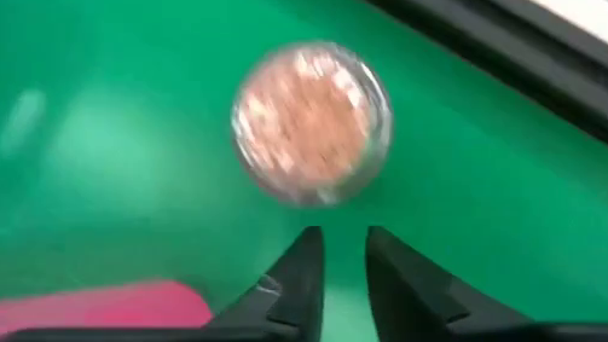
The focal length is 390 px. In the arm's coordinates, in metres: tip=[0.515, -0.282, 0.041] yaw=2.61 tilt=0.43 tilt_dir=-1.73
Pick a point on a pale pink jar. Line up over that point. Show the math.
Pale pink jar: pixel (311, 122)
Going straight down, the gripper lands at: (359, 235)
Error right in the picture ≈ -0.006 m
Error up in the picture ≈ 0.028 m
Picture right, in the arm's axes = (cos(yaw), sin(yaw)) = (cos(2.61), sin(2.61)) = (-0.862, 0.507)
Picture up, in the arm's axes = (-sin(yaw), cos(yaw)) = (-0.507, -0.862)
Move = error right * picture right + error up * picture up = -0.006 * (-0.862, 0.507) + 0.028 * (-0.507, -0.862) = (-0.009, -0.027) m
Goal = tip + move = (0.515, -0.282) + (-0.009, -0.027) = (0.506, -0.309) m
Length of the move = sqrt((-0.009)^2 + (-0.027)^2) = 0.028 m
Lined up before moving (within 0.02 m)? 0.028 >= 0.02, so no
